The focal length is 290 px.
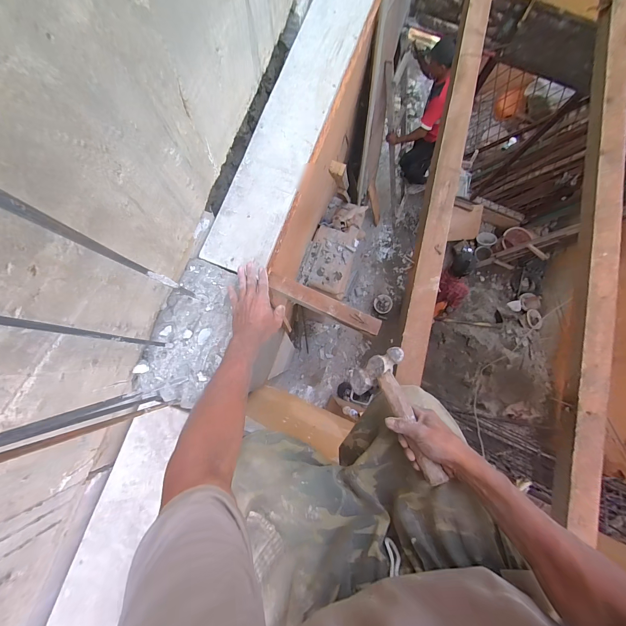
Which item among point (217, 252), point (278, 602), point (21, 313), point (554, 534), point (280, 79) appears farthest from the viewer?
point (280, 79)

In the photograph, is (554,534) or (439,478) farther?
(439,478)

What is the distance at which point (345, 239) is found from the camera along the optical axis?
2726mm

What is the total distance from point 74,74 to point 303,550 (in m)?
0.651

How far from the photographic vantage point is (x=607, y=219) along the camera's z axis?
2.419 feet

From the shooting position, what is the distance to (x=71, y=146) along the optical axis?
0.297 metres

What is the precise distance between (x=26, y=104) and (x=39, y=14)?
69 millimetres

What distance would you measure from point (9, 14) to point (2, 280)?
214mm

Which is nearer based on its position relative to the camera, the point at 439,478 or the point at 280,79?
the point at 439,478

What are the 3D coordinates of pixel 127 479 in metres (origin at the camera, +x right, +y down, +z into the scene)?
(-0.370, 0.331, 0.582)

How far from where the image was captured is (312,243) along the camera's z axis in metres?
2.674

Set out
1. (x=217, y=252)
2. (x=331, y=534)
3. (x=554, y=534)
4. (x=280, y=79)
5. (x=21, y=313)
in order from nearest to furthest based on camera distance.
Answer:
(x=21, y=313)
(x=554, y=534)
(x=331, y=534)
(x=217, y=252)
(x=280, y=79)

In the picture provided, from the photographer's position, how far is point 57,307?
1.144ft

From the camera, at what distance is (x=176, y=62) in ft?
1.306

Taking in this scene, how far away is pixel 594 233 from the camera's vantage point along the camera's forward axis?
2.462 feet

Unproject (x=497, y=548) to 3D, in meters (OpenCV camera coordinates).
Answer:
(0.258, 0.331, 0.409)

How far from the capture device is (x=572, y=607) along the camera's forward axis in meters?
0.317

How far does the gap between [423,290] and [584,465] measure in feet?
1.716

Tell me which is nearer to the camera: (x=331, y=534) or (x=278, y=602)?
(x=278, y=602)

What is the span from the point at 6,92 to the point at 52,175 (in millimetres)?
70

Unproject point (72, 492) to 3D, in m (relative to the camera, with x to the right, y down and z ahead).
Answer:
(-0.410, 0.306, 0.499)

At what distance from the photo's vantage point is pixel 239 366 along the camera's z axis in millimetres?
462

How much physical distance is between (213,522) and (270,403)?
1.116 m
